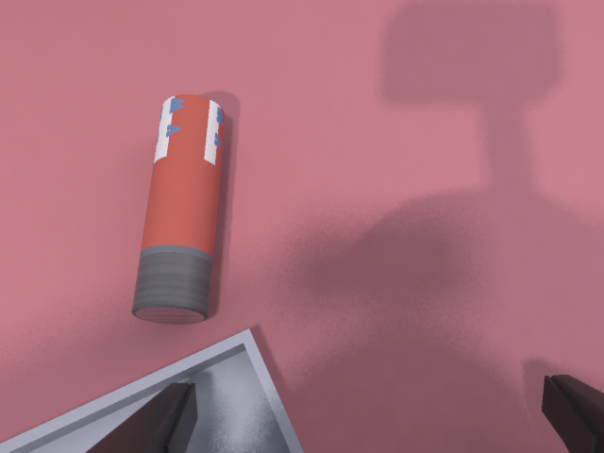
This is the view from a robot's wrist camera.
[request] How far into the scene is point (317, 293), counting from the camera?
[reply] 16.8 cm
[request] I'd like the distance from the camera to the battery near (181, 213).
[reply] 15.6 cm
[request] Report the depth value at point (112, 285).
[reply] 16.9 cm
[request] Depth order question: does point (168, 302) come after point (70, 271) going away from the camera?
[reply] no
